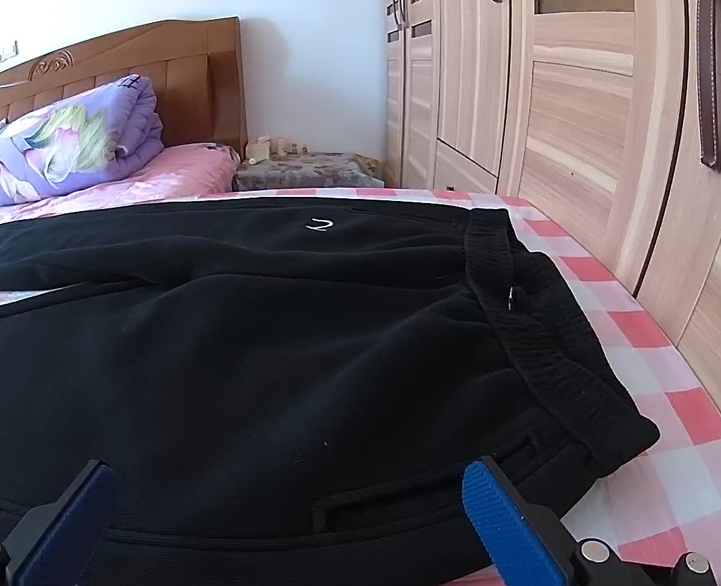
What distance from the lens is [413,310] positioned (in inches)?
11.82

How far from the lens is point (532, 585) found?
0.213 feet

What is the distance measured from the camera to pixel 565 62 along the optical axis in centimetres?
45.9

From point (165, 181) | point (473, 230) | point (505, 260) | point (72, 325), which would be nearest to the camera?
point (72, 325)

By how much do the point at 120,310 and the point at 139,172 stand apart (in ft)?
3.820

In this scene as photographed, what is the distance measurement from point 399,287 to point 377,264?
26 mm

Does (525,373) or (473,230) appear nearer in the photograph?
(525,373)

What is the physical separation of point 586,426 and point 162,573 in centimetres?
22.5

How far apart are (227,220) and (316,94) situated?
1477 mm

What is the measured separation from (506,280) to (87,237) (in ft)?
1.550

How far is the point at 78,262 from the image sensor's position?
33.3 centimetres

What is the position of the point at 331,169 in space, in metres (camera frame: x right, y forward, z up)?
(-0.102, 1.561, 0.479)

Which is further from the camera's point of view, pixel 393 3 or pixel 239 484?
pixel 393 3

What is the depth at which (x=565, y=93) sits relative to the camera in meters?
0.479

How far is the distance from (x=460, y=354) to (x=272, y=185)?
139.2cm

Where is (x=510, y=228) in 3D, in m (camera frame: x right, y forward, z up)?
(0.172, 0.452, 0.076)

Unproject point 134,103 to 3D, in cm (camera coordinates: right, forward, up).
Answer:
(-74.7, 119.0, 69.2)

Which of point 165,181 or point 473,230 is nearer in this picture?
point 473,230

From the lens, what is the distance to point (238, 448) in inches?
7.62

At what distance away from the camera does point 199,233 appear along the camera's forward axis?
17.01 inches

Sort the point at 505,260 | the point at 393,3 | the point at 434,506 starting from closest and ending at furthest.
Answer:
the point at 434,506
the point at 505,260
the point at 393,3

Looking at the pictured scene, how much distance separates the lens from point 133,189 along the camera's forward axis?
3.449 feet

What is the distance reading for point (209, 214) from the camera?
1.565 ft
